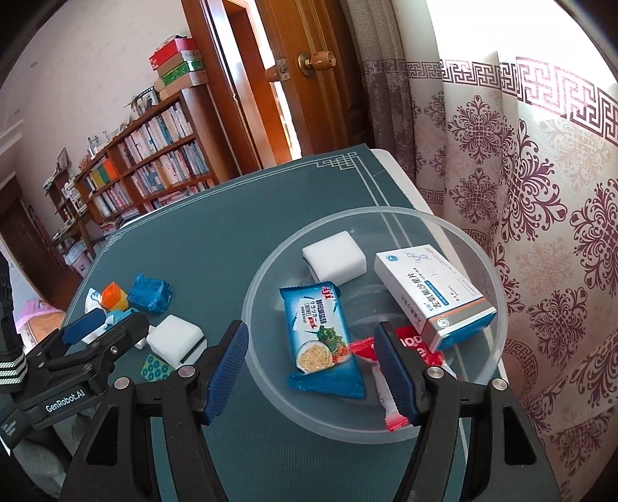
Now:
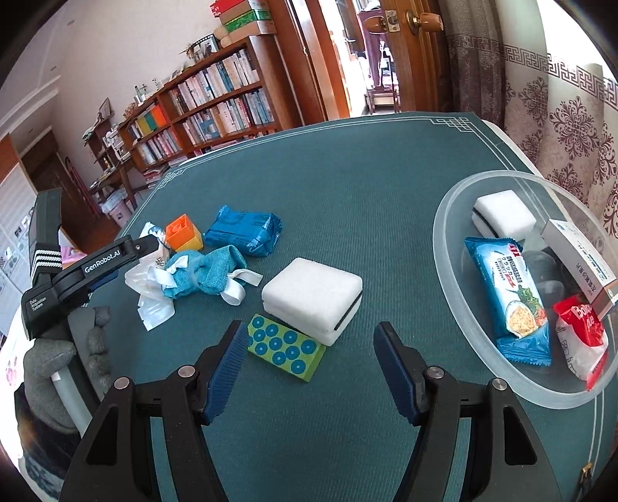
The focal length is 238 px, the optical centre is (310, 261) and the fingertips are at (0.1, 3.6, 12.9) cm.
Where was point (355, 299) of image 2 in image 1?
[197, 343]
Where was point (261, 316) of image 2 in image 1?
[152, 355]
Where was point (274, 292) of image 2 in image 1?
[151, 341]
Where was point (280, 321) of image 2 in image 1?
[160, 358]
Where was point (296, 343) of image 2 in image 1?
[167, 372]
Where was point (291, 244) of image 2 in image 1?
[179, 301]
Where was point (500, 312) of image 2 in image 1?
[290, 352]
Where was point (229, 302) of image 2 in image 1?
[137, 347]
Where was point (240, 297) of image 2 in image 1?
[141, 344]
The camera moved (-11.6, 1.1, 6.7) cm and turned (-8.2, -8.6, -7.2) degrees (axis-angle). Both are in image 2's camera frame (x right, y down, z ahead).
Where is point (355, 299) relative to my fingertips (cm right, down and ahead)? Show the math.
In image 1: (197, 343)
Lens distortion: too large to triangulate
Depth ~ 15.7 cm
Right of the camera ~ 3.1 cm
Down from the camera ~ 2.6 cm
Offset = (right, down, depth) - fingertips = (3.1, 2.6, 15.7) - (0.1, 3.6, 12.9) = (3.0, -1.0, 2.8) cm
If I closed now, would that point be between the fingertips? no
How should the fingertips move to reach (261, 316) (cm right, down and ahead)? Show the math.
In image 1: (152, 355)
Lens distortion: too large to triangulate
Depth ~ 17.7 cm
Right of the camera ~ -3.8 cm
Down from the camera ~ 4.2 cm
Offset = (right, down, depth) - fingertips = (-3.8, 4.2, 17.7) - (0.1, 3.6, 12.9) = (-3.9, 0.6, 4.8) cm
If I closed now, would that point be between the fingertips? no
